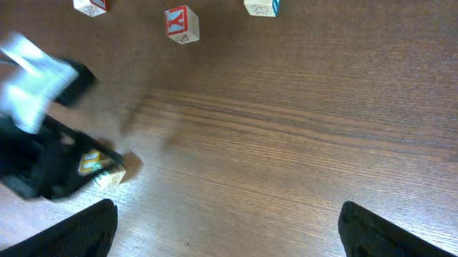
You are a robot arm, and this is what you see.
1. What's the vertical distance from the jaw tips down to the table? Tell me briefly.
The drop is 18.2cm.
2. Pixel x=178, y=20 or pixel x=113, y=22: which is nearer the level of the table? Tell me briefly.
It's pixel x=113, y=22.
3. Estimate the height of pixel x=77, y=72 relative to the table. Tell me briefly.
Its height is 11.3cm.
